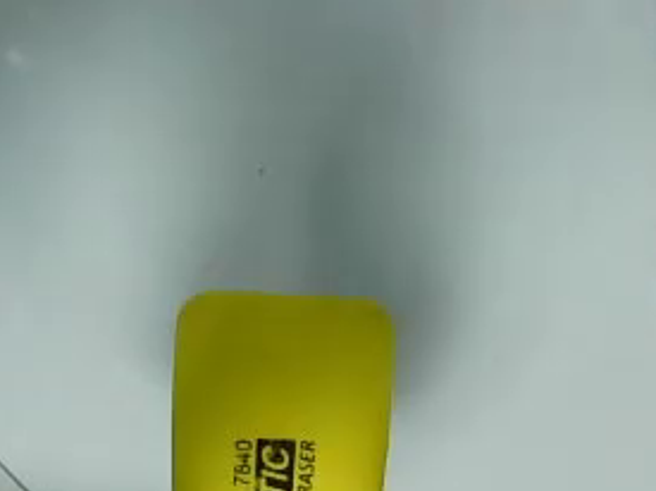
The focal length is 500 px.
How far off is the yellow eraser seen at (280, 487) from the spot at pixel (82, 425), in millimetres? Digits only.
112
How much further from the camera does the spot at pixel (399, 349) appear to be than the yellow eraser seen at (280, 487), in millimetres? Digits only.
91
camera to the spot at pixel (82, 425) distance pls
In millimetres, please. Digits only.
165
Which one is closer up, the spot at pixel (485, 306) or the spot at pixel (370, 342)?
spot at pixel (370, 342)
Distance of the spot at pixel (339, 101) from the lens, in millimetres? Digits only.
197
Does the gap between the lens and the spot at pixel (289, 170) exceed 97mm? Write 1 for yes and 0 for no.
1
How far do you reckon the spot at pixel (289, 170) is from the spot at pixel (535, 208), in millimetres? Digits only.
103
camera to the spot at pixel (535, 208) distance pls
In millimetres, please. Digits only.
199
